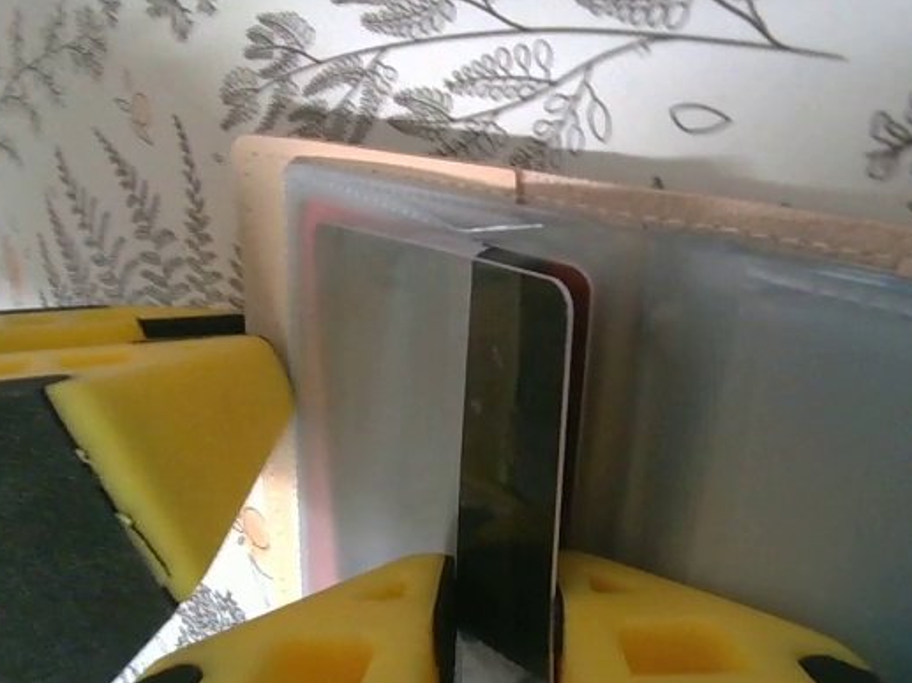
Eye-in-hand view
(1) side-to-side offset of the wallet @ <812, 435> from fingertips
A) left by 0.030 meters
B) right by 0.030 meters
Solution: B
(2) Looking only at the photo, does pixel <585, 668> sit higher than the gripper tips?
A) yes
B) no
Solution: B
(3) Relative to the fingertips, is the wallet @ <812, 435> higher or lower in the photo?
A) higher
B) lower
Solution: A
